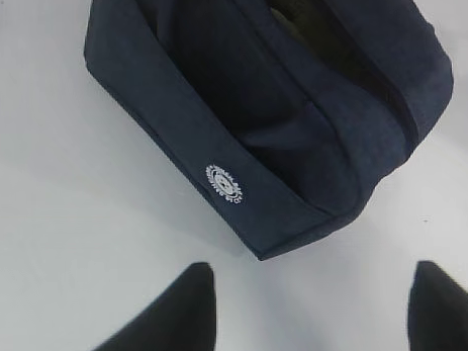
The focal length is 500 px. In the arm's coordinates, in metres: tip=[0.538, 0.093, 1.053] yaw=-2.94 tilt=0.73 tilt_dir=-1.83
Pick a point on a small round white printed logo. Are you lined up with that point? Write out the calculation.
Small round white printed logo: at (223, 185)
Spot straight below the gripper: (167, 302)
Error right in the image ≈ 0.024 m
Error up in the image ≈ 0.080 m
Image right, in the arm's axes = (cos(yaw), sin(yaw)) = (cos(-2.94), sin(-2.94)) = (-0.980, -0.200)
Image up, in the arm's axes = (-sin(yaw), cos(yaw)) = (0.200, -0.980)
Move = error right × image right + error up × image up = 0.024 × (-0.980, -0.200) + 0.080 × (0.200, -0.980) = (-0.008, -0.083) m
New position = tip + move = (0.538, 0.093) + (-0.008, -0.083) = (0.530, 0.010) m
Length of the move = √((-0.008)² + (-0.083)²) = 0.083 m
Lined up (within 0.02 m)? 0.083 ≥ 0.02, so no
